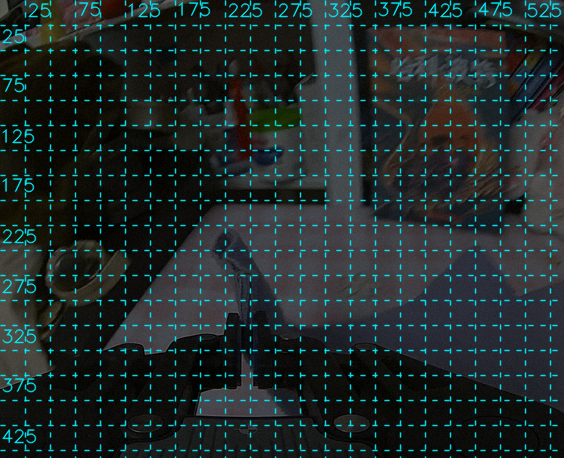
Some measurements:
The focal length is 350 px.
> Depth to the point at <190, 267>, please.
0.375 meters
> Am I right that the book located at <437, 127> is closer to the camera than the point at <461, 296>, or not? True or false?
False
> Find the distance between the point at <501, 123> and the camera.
0.325 meters
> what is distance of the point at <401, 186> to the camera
0.398 meters
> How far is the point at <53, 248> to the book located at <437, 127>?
0.445 meters
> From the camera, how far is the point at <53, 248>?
0.325 meters
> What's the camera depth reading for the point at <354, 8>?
0.552 meters
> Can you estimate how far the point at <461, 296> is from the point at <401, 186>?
0.156 meters
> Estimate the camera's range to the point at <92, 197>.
0.347 meters
